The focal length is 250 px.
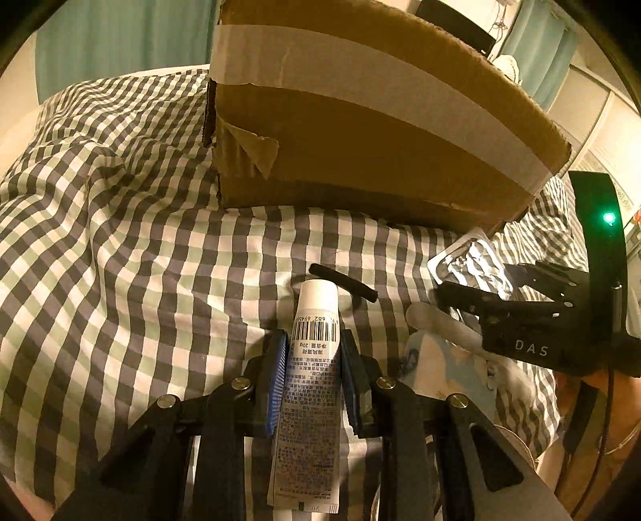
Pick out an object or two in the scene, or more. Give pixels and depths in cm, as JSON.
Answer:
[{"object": "pale blue packet", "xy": [452, 372], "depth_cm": 11.2}, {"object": "white tube", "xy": [316, 313], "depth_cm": 11.0}, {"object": "large taped cardboard box", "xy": [360, 132], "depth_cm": 10.5}, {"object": "checked cloth", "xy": [119, 240], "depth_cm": 11.9}, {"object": "foil pack", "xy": [476, 261], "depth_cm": 17.3}]

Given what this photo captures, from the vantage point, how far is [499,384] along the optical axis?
0.13m

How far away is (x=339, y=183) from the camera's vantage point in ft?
0.44

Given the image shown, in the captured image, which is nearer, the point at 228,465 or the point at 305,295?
the point at 228,465

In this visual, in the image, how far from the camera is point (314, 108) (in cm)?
9.3

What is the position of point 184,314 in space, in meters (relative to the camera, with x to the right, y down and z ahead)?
(-0.062, 0.019, 0.109)

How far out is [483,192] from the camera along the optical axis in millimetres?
141

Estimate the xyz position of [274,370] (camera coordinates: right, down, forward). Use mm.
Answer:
(-14, 36, 87)

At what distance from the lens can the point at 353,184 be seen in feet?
0.45

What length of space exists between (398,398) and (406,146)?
0.12 meters

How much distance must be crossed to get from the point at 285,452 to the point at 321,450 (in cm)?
1.5

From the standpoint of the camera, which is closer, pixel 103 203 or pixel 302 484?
pixel 302 484

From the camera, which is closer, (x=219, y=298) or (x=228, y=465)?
(x=228, y=465)

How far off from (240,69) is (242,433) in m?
0.14

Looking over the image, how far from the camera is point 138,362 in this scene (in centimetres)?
9.9

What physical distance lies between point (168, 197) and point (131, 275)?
7.5cm

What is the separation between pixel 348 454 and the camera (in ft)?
0.32

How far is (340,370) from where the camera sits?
10.2 cm
